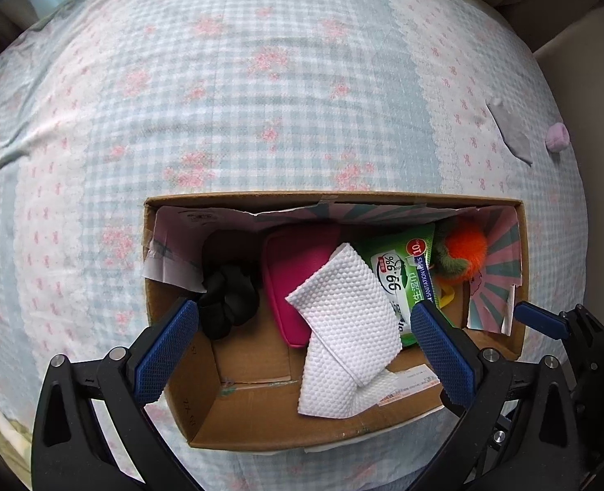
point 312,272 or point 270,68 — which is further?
point 270,68

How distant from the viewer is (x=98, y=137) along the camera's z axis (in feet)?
0.669

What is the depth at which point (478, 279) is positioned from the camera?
24.3 centimetres

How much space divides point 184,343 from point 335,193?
0.112 m

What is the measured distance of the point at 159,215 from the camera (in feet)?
0.437

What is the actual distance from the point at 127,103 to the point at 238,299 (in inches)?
10.09

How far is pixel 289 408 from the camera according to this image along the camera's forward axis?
0.580ft

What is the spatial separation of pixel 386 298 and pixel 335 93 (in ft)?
0.723

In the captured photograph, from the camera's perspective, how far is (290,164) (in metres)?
0.239

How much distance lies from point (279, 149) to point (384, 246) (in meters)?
0.137

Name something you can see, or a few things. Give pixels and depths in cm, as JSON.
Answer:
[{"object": "grey cloth scrap", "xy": [511, 129], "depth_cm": 28.4}]

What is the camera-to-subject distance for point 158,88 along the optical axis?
215mm

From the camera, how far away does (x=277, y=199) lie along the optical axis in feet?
0.467

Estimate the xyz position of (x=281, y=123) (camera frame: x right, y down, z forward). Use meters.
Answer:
(-0.021, -0.123, 0.237)

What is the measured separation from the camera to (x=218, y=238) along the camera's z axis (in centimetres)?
22.0

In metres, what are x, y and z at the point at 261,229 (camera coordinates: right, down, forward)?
(-0.033, -0.013, 0.208)

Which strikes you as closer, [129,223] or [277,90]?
[129,223]

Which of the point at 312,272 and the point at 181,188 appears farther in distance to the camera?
the point at 181,188
